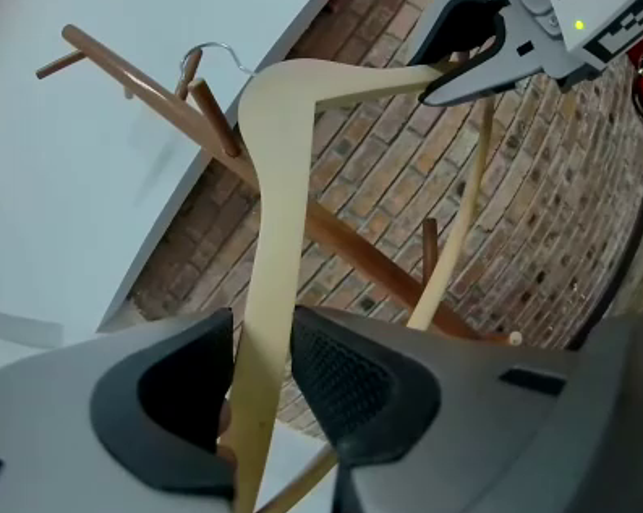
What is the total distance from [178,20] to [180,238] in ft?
1.676

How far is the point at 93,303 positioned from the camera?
0.462 m

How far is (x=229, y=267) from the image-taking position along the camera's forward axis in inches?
22.97

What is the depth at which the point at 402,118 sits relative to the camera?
19.59 inches

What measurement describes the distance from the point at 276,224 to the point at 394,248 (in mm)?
532

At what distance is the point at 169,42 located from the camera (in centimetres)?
28.4

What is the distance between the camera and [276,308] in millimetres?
94

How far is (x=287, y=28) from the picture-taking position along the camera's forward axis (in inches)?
12.13

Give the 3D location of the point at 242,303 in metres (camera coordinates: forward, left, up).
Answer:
(0.617, 0.197, -0.127)

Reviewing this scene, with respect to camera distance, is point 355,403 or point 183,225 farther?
point 183,225

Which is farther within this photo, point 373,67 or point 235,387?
point 373,67

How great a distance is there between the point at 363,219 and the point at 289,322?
0.494 m

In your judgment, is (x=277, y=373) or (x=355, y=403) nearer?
(x=355, y=403)

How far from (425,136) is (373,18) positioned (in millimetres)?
306

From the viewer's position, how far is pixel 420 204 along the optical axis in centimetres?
56.2

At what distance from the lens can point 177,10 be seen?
260mm

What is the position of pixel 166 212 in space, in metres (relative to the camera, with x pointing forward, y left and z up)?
(0.428, 0.315, 0.079)

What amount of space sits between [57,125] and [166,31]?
364 mm

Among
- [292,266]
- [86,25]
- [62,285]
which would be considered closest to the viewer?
[292,266]

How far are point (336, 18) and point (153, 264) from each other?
2.603 feet

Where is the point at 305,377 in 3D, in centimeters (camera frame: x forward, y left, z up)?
(10.2, 0.5, -5.0)

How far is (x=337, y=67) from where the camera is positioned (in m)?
0.113

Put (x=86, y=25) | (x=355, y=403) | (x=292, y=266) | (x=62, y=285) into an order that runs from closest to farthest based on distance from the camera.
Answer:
1. (x=355, y=403)
2. (x=292, y=266)
3. (x=86, y=25)
4. (x=62, y=285)
